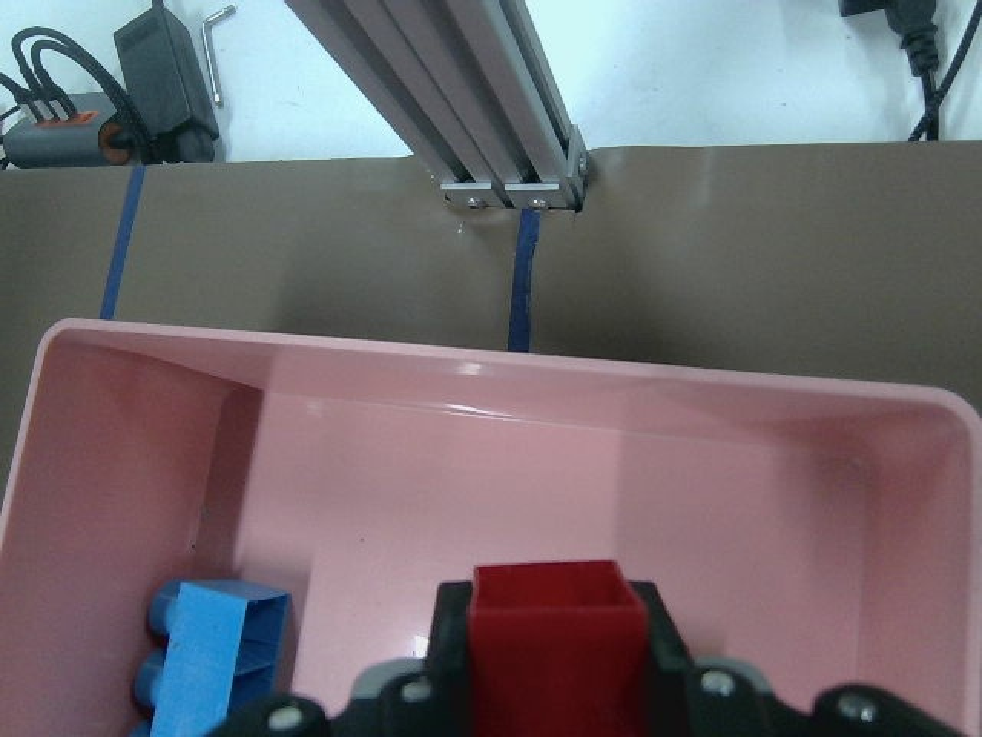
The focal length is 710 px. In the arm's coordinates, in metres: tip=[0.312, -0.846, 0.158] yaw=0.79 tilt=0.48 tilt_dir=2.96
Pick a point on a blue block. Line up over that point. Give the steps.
Blue block: at (223, 625)
Going straight down, the gripper lands at: (546, 625)
Gap right in the image ≈ -0.171 m
Gap up in the image ≈ -0.008 m
Image right, in the arm's axes = (cos(yaw), sin(yaw)) = (cos(0.79), sin(0.79)) = (0.704, 0.710)
Image up, in the arm's axes = (-sin(yaw), cos(yaw)) = (-0.710, 0.704)
Move = gap right × image right + gap up × image up = -0.171 × (0.704, 0.710) + (-0.008) × (-0.710, 0.704) = (-0.115, -0.127) m
New position = tip + move = (0.312, -0.846) + (-0.115, -0.127) = (0.197, -0.973) m
Distance to move = √((-0.115)² + (-0.127)²) = 0.171 m
Already lined up (within 0.02 m)? 0.171 ≥ 0.02, so no
